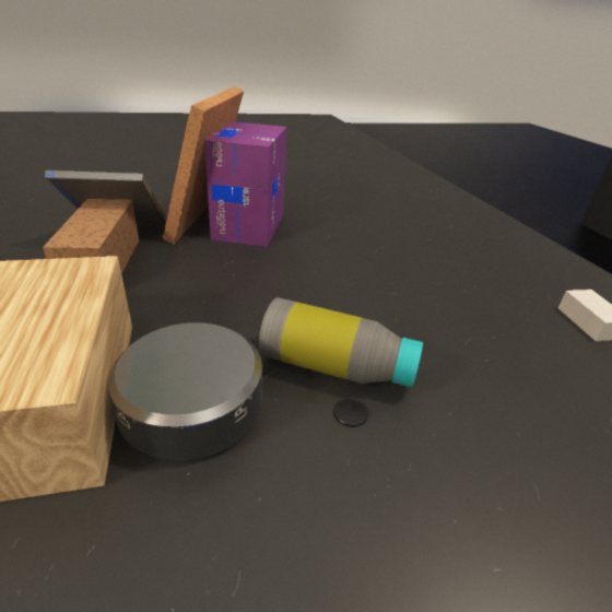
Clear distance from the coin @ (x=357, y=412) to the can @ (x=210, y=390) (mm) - 45mm
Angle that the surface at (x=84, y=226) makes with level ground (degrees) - 0 degrees
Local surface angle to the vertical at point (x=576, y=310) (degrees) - 0 degrees
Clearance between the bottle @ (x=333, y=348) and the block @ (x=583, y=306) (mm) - 167mm
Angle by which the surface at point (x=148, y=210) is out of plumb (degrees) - 46 degrees
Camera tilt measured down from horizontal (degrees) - 34 degrees
